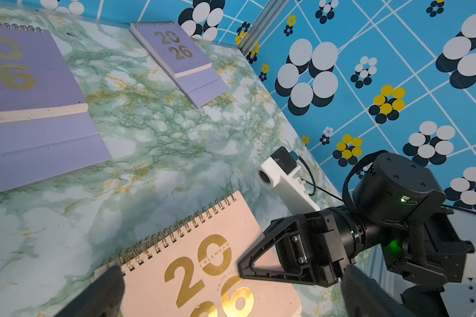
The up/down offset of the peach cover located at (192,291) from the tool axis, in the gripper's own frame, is 11.8 centimetres down.
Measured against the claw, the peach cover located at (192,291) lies left.
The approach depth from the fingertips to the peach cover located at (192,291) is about 7.0 centimetres.
